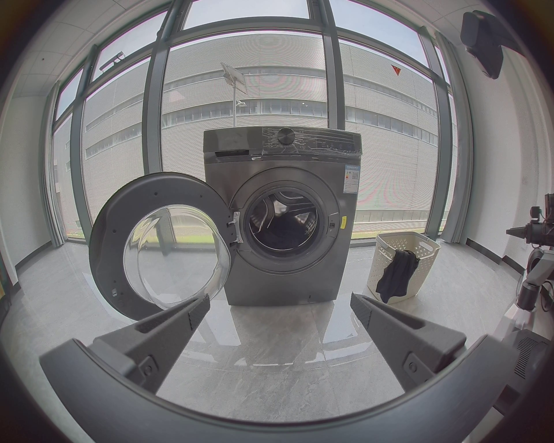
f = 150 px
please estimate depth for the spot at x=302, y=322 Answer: The depth is 25.5 in.
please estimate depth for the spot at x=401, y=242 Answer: The depth is 31.5 in.
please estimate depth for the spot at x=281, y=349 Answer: The depth is 20.3 in.
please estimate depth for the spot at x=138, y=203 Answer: The depth is 10.4 in.
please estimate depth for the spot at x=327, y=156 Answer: The depth is 19.4 in.
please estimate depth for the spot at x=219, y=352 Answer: The depth is 19.2 in.
